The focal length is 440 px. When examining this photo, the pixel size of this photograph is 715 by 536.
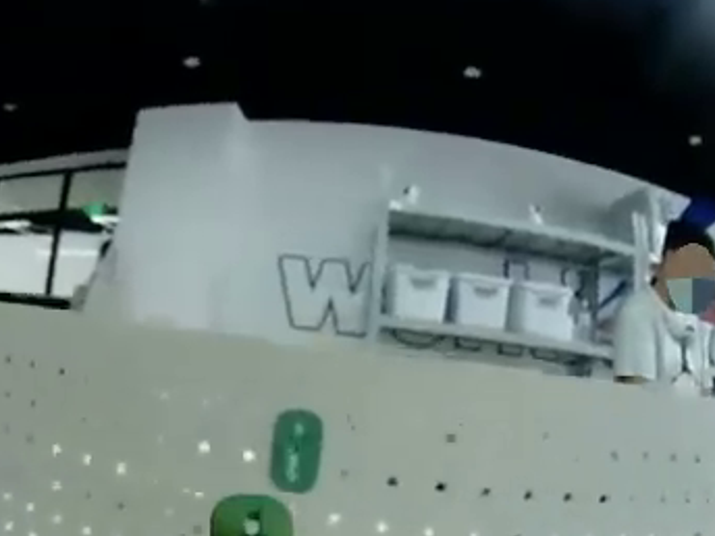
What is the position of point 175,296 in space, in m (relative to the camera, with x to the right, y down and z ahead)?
(-1.107, 0.157, 2.533)

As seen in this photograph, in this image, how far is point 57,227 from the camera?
3299 mm

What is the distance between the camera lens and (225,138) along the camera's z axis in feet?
8.974

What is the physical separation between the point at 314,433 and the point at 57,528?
0.194 metres

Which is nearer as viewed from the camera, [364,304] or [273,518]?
[273,518]

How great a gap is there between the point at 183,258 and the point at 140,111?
1.252 metres

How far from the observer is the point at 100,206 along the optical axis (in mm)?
3330

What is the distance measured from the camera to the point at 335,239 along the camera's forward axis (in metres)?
2.777

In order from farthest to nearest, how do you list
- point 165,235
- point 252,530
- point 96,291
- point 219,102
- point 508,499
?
point 219,102 → point 165,235 → point 96,291 → point 508,499 → point 252,530

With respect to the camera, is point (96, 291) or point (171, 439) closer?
point (171, 439)

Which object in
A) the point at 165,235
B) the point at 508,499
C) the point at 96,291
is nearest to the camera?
the point at 508,499

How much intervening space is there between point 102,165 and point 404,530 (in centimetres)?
404.9

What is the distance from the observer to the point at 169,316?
2506 mm

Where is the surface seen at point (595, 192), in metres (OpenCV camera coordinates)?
(1.743, -0.601, 2.837)

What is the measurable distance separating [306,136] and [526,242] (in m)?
1.557

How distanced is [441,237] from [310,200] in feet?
2.831

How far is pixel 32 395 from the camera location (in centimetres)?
21.9

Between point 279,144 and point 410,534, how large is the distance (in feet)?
9.535

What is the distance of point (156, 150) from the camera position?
2681mm

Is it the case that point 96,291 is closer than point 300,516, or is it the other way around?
point 300,516

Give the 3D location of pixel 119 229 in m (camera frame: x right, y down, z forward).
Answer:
(-1.509, -0.294, 2.549)

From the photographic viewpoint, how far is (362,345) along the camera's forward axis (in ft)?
8.725

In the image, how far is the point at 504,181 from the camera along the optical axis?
284.0 centimetres
